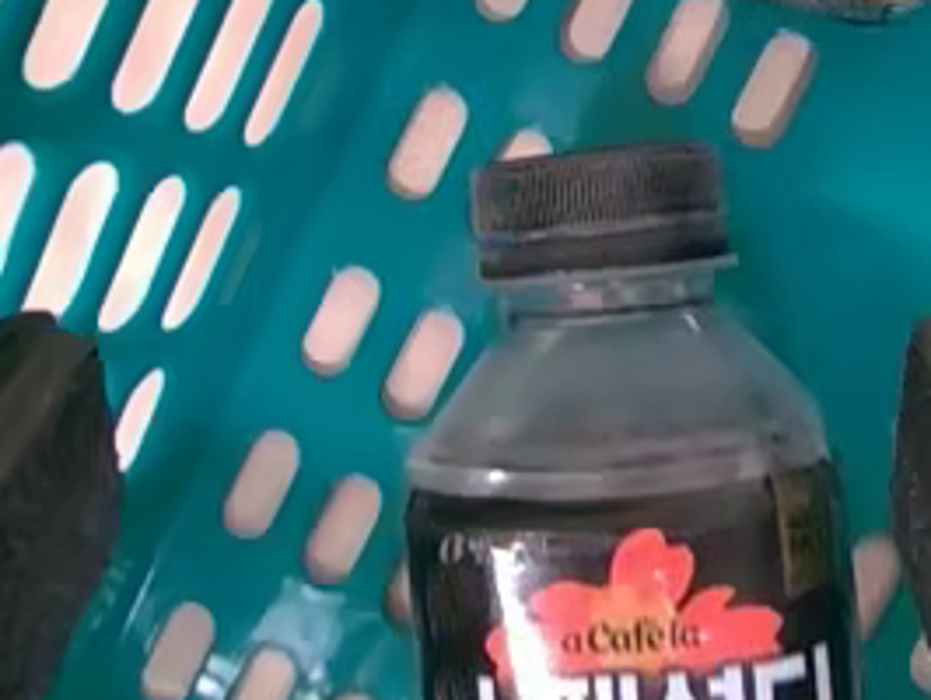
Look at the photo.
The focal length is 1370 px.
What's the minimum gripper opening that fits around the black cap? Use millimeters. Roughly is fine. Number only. 17
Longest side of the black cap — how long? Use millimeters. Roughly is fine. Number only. 38
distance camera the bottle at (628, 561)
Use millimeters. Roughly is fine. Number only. 183
